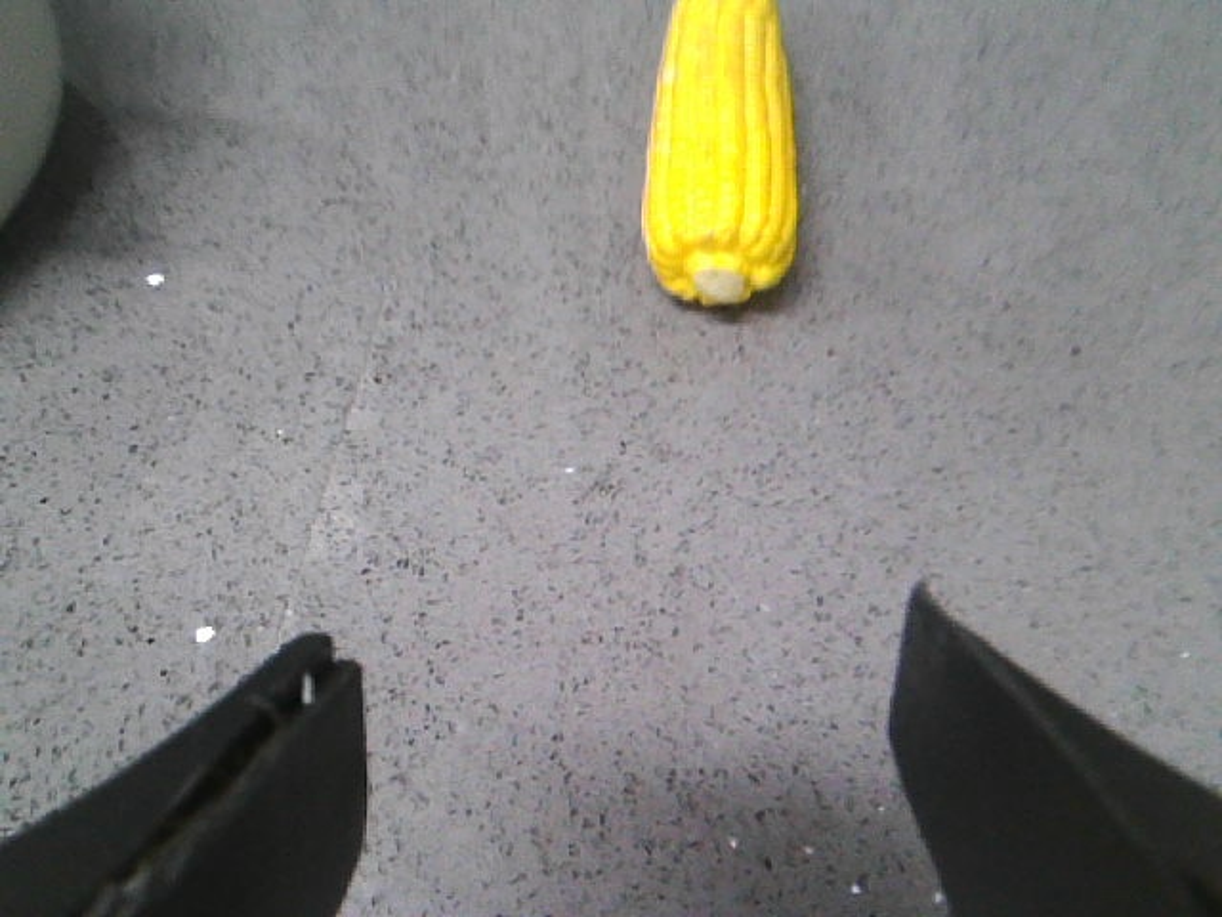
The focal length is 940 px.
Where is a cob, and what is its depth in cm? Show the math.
Pixel: (720, 144)
Endpoints: (646, 153), (797, 153)
Size in pixels = 797 - 646 = 151 px
Physical size ≈ 5.1 cm
Depth = focal length * physical size / size in pixels = 940 * 5.1 / 151 = 31.7 cm
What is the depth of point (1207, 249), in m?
0.350
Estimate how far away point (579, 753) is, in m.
0.250
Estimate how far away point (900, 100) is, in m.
0.390
